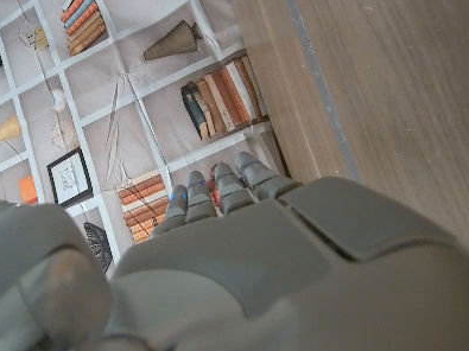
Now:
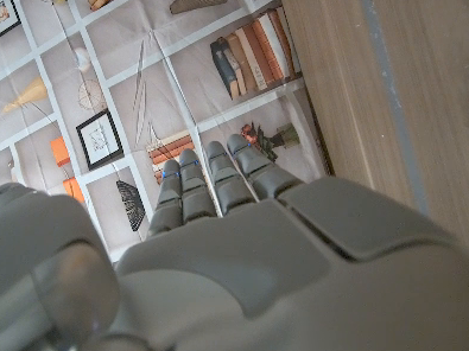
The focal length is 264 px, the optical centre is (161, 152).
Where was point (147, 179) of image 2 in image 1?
[116, 221]
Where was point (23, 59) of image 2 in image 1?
[1, 99]
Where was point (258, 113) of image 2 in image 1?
[227, 153]
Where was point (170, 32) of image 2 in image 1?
[143, 76]
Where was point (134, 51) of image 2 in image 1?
[109, 93]
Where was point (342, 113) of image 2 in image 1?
[303, 152]
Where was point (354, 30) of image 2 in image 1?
[301, 70]
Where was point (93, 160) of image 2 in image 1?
[61, 200]
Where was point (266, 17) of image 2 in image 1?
[233, 64]
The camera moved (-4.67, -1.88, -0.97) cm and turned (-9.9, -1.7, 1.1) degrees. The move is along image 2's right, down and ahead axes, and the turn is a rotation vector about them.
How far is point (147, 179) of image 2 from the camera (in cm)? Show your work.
In image 1: (116, 221)
Lens distortion: small, but non-square pixels can throw off triangulation
Estimated depth ~ 59.0 cm
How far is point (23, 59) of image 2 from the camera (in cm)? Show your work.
In image 1: (1, 99)
Lens distortion: small, but non-square pixels can throw off triangulation
Estimated depth ~ 68.1 cm
